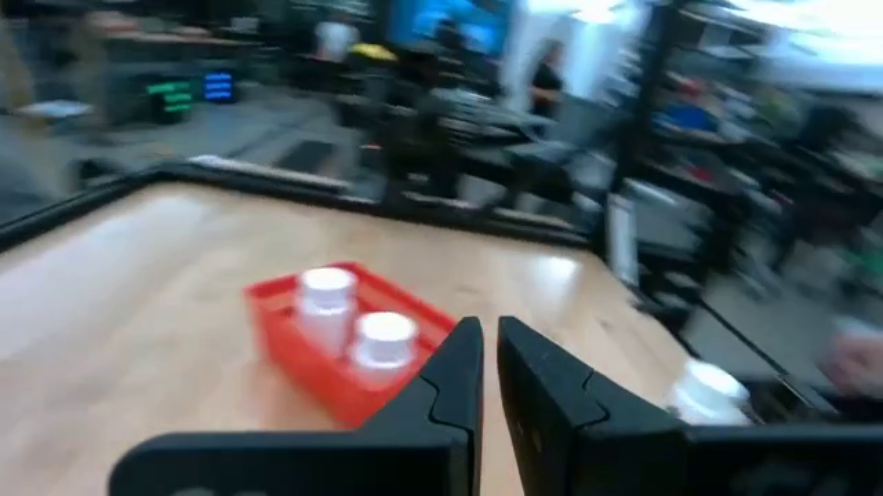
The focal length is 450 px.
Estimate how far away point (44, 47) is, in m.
3.17
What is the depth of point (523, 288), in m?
0.58
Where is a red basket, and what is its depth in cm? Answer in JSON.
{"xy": [351, 393], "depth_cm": 29.6}
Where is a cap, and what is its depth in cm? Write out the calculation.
Pixel: (384, 328)
Opposite edges: (383, 366), (388, 312)
Size in the image = √((388 − 383)² + (366 − 312)²) = 54 px
Actual size ≈ 3.9 cm
Distance from the camera = focal length × actual size / size in the image = 450 × 3.9 / 54 = 32.5 cm
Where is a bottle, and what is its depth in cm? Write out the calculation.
Pixel: (323, 296)
Opposite edges: (297, 307), (350, 314)
Size in the image = √((350 − 297)² + (314 − 307)²) = 53 px
Actual size ≈ 4.2 cm
Distance from the camera = focal length × actual size / size in the image = 450 × 4.2 / 53 = 35.7 cm
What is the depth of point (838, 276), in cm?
285.5
